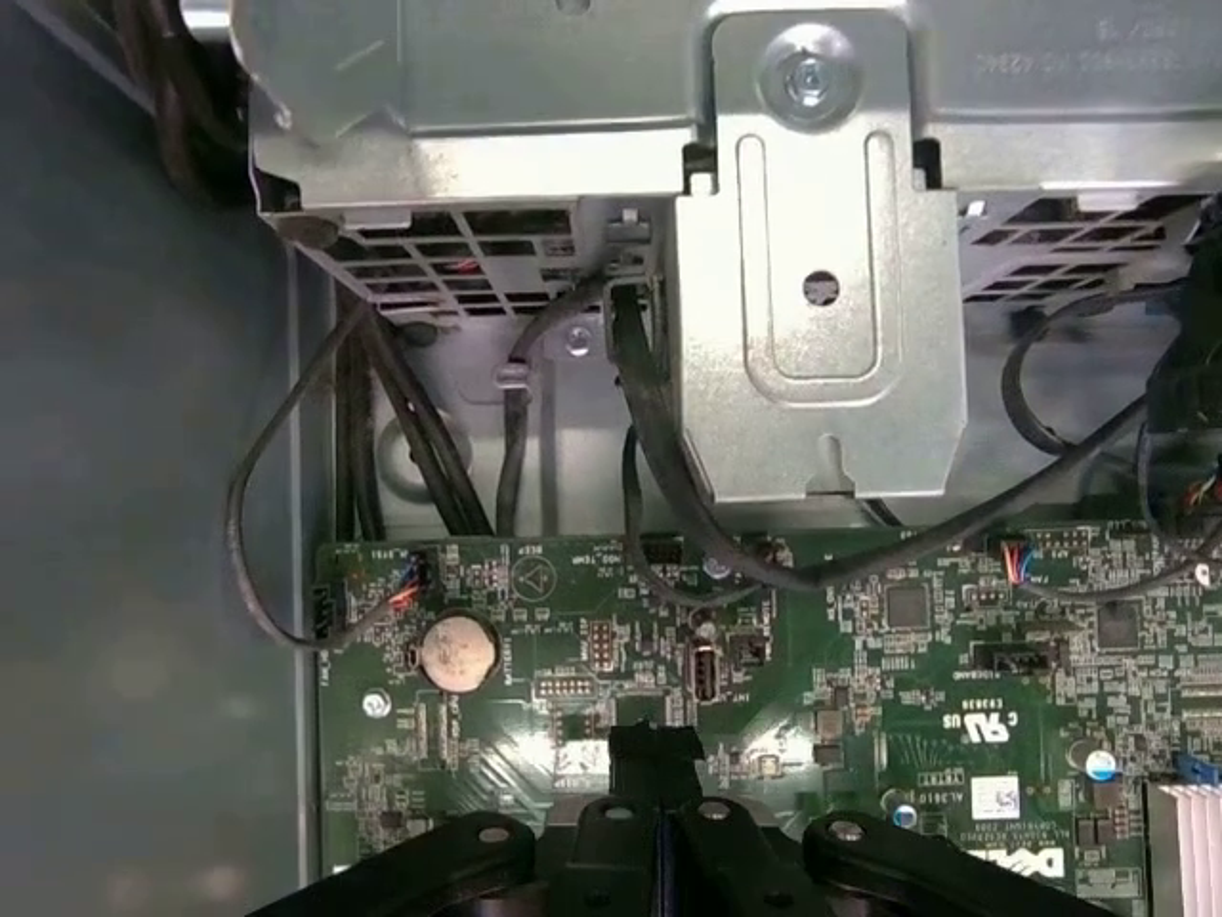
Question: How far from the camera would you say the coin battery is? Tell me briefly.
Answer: Roughly 20.2 centimetres from the viewpoint.

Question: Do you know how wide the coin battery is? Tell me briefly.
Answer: Something like 2.1 centimetres.

